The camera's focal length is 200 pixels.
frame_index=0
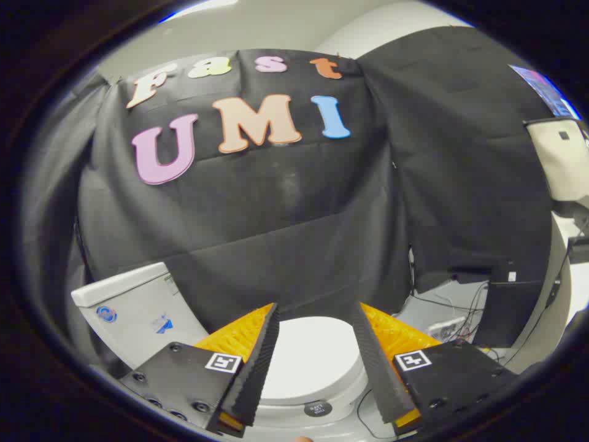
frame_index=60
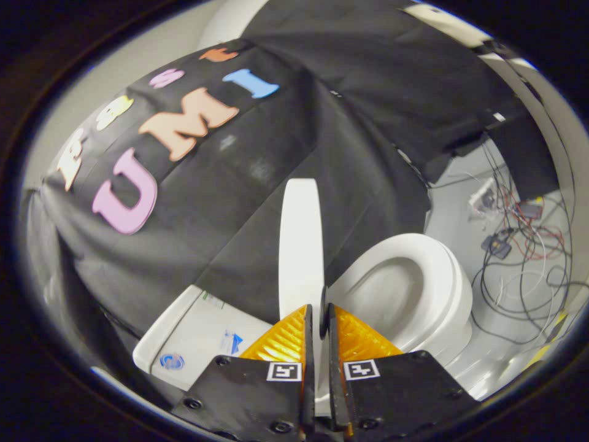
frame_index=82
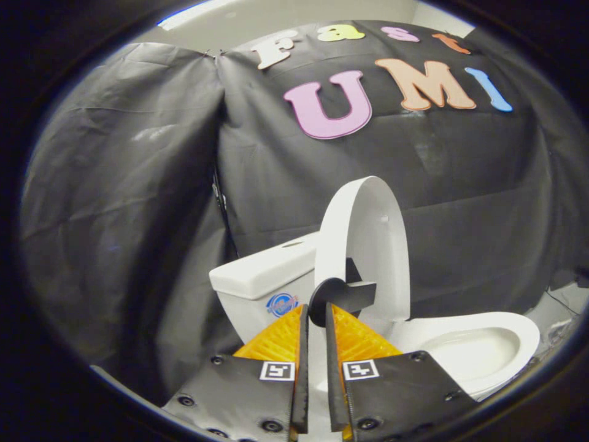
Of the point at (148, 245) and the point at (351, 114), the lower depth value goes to the point at (148, 245).
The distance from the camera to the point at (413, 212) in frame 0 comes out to 905 millimetres.
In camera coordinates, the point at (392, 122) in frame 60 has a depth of 821 millimetres.
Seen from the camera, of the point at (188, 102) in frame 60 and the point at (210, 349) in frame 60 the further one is the point at (188, 102) in frame 60.
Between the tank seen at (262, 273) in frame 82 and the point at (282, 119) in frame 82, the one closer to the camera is the tank seen at (262, 273) in frame 82.
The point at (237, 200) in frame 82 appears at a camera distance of 769 millimetres.
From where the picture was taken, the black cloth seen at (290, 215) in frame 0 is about 806 millimetres away.
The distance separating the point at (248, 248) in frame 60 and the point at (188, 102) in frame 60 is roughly 769 millimetres.
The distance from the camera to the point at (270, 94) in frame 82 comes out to 667 millimetres.
